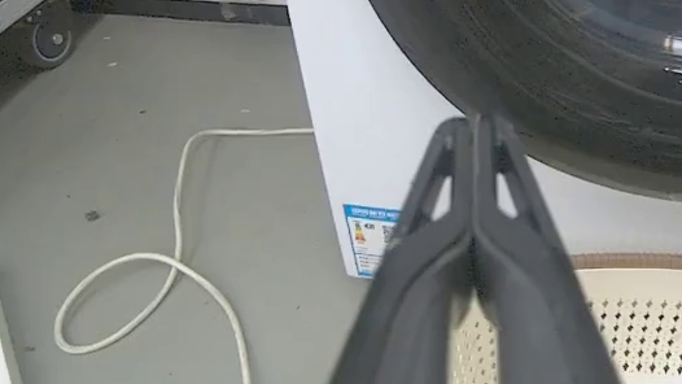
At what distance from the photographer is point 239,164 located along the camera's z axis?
92.4cm

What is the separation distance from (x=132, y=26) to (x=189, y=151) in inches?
17.87

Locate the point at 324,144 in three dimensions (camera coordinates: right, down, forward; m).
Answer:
(-0.014, -0.042, 0.573)

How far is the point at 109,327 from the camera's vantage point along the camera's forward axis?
766mm

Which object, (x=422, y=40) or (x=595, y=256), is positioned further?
(x=595, y=256)

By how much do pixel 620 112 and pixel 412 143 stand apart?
0.609ft

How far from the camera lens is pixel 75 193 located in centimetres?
94.7

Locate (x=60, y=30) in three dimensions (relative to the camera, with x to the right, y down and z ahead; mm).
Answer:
(-488, -288, 1202)

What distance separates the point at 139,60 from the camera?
1186mm

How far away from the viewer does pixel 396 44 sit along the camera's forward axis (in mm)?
472

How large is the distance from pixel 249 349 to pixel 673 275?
0.425 m

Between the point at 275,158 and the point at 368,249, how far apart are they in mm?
301

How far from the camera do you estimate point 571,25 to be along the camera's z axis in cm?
41.0

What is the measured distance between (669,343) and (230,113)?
708mm

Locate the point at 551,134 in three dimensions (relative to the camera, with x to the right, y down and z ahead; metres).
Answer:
(0.149, -0.039, 0.434)

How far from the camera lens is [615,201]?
510 millimetres

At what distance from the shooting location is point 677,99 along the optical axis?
38.7cm

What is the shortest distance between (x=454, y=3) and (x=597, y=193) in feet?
0.723

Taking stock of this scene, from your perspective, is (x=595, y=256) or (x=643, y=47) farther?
(x=595, y=256)

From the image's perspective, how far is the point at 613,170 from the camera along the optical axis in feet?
1.421
